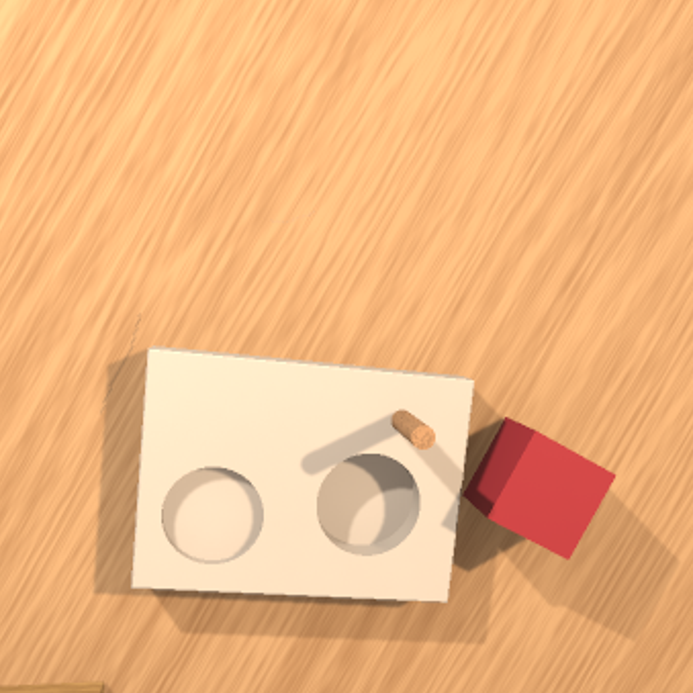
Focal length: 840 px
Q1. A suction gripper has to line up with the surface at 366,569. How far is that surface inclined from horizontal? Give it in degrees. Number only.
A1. 0

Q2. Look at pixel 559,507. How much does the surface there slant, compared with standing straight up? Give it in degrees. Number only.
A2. 90

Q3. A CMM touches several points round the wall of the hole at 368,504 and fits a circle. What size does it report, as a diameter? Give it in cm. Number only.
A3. 3

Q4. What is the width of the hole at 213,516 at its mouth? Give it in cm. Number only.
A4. 3

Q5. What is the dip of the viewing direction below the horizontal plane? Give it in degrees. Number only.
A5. 83

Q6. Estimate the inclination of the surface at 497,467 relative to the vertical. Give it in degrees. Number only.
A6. 0

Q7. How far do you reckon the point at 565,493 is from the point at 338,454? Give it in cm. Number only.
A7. 7

